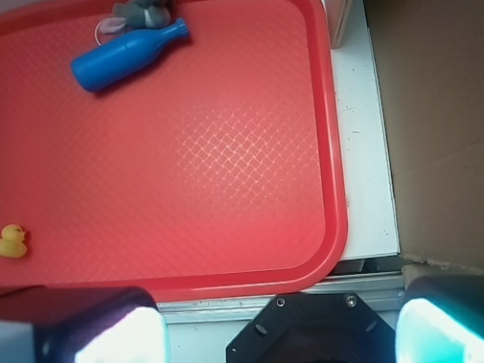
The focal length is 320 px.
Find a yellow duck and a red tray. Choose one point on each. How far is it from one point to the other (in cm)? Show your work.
Yellow duck: pixel (6, 240), depth ~ 28.7 cm
Red tray: pixel (331, 197), depth ~ 29.7 cm
Gap across the image ~ 31.6 cm
Depth gap = 29.7 - 28.7 = 1.0 cm
Total distance = sqrt(gap across the image**2 + depth gap**2) = sqrt(31.6**2 + 1.0**2) = 31.6 cm
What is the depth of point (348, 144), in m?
0.312
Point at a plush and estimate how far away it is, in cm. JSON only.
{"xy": [149, 1], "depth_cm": 29.2}
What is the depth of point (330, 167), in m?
0.298
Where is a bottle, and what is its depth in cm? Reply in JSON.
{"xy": [125, 55], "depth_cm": 29.4}
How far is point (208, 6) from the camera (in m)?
0.322
